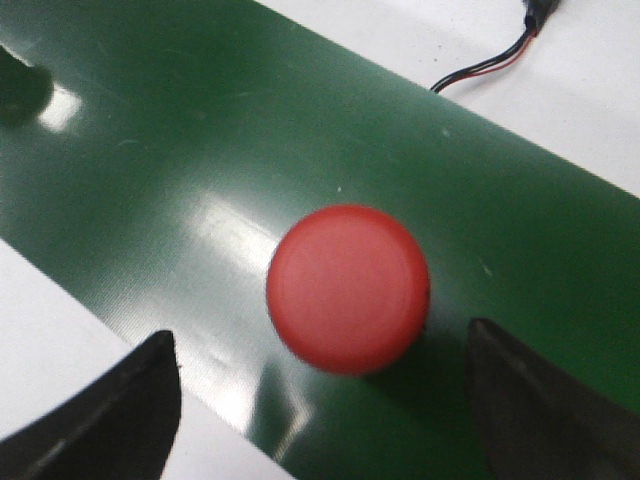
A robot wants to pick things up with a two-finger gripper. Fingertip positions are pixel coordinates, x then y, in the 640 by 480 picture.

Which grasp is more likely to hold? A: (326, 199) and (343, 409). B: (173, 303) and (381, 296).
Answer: A

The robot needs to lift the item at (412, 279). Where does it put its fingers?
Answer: [[262, 359], [444, 233]]

